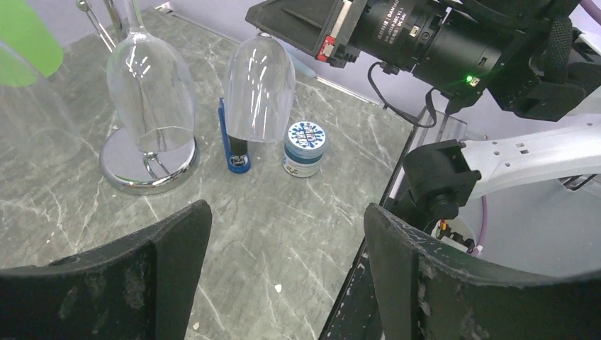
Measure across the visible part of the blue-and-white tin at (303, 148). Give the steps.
Physical size ~ 9.1 cm
Opposite edges: (294, 176), (312, 122)
Apparent size = sqrt((312 - 294)**2 + (176 - 122)**2) = 57 px
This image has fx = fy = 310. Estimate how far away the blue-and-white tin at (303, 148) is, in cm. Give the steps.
Distance = focal length * physical size / apparent size = 310 * 9.1 / 57 = 49.5 cm
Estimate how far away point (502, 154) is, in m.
0.363
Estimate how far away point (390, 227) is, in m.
0.109
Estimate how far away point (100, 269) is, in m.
0.069
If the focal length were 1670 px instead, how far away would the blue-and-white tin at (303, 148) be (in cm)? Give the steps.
Distance = focal length * physical size / apparent size = 1670 * 9.1 / 57 = 266.6 cm
